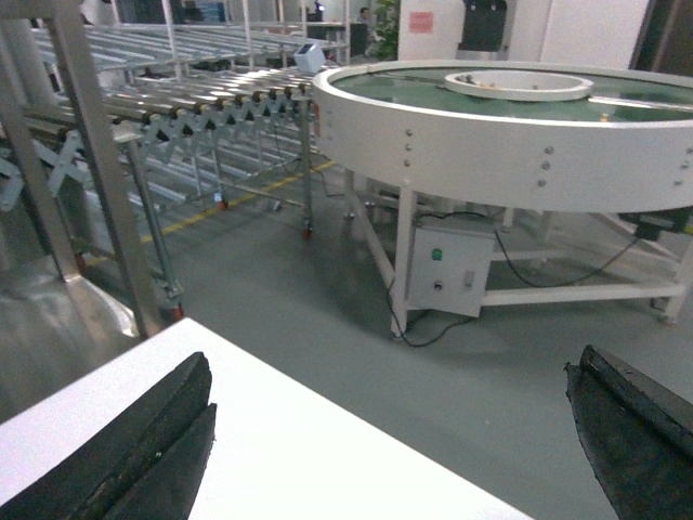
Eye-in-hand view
Query: is the white tabletop at (x=293, y=454) nearer to camera compared to the grey control box at (x=449, y=270)
Result: yep
Query: What's the z-distance of the roller conveyor at (x=206, y=108) from the camera (cm)?
Result: 169.4 centimetres
Query: What distance is the spot at (x=644, y=391) from the camera at (cm)?
Result: 8.2 centimetres
Query: Figure out whether the spot at (x=160, y=393) or the spot at (x=65, y=21) is nearer the camera.
Result: the spot at (x=160, y=393)
Query: Give me the difference in range between the spot at (x=171, y=143) and the spot at (x=335, y=445), the first being farther. Measure in cm.
Result: 118.6 centimetres
